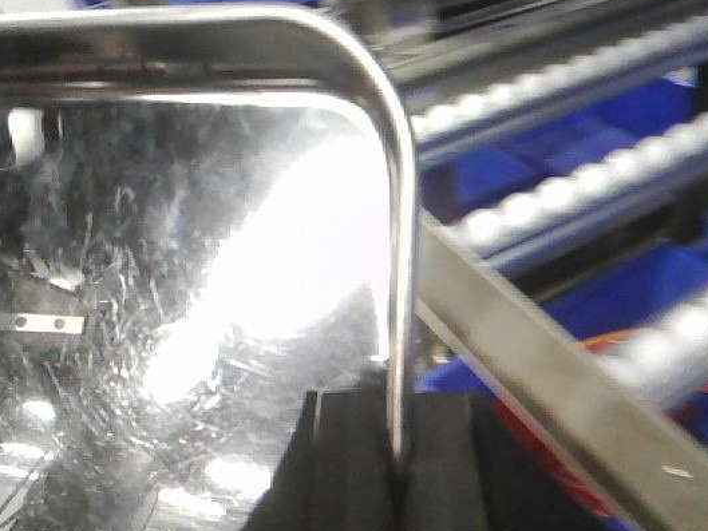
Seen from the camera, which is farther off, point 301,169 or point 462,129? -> point 462,129
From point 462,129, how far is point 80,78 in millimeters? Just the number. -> 423
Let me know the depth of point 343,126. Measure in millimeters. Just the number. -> 174
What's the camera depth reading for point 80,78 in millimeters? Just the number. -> 196
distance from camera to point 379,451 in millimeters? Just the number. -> 99
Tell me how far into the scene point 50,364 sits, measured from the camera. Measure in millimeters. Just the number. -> 181
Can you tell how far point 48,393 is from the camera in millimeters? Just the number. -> 181
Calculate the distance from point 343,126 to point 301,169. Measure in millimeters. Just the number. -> 18
